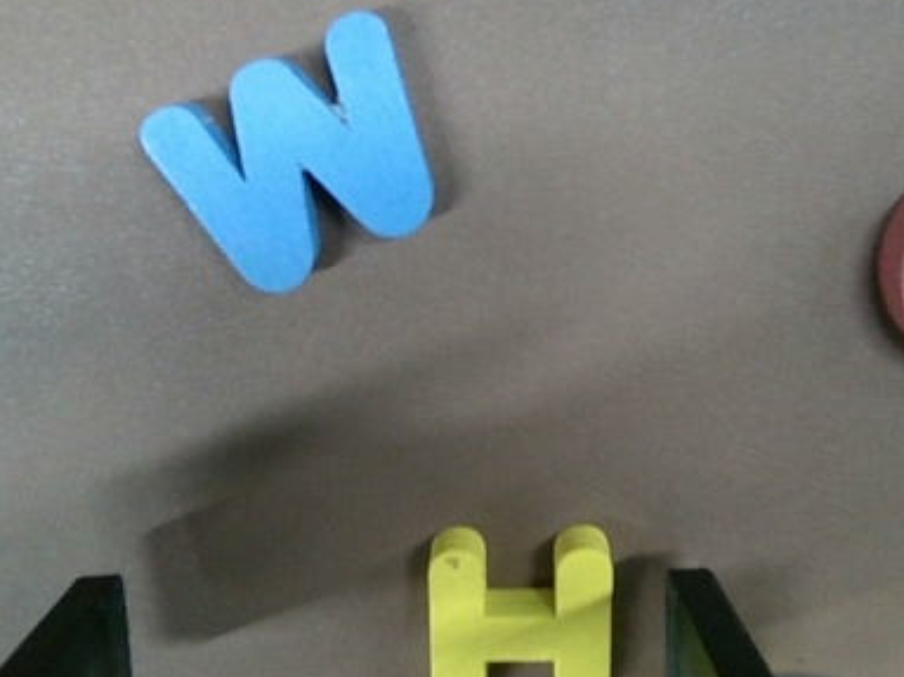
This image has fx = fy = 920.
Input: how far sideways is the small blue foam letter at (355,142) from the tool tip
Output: 0.004 meters to the left.
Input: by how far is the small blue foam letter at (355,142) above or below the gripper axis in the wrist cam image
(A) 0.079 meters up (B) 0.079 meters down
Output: A
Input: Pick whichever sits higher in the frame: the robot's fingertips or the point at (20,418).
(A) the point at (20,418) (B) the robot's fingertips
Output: A
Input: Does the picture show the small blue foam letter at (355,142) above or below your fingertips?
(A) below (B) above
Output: B
